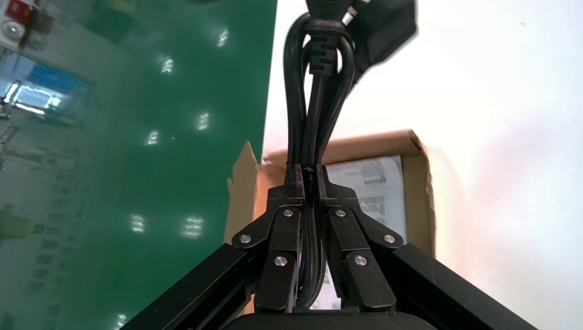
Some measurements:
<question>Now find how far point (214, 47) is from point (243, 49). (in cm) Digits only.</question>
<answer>22.2</answer>
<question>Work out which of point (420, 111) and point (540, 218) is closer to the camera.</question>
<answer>point (540, 218)</answer>
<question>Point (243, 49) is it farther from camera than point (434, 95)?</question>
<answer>Yes.</answer>
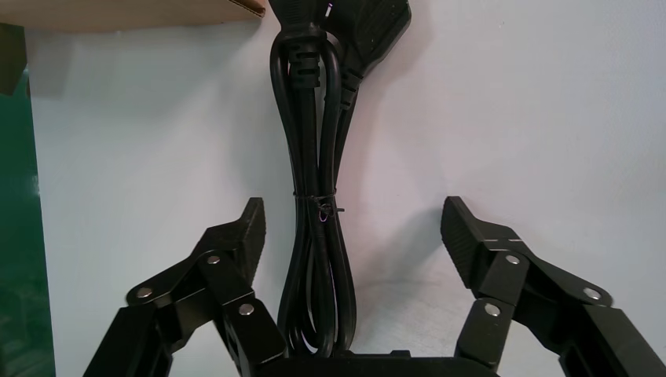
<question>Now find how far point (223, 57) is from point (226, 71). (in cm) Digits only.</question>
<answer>0.8</answer>
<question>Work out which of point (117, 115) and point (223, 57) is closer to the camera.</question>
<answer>point (223, 57)</answer>
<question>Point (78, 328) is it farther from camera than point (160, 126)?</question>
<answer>Yes.</answer>
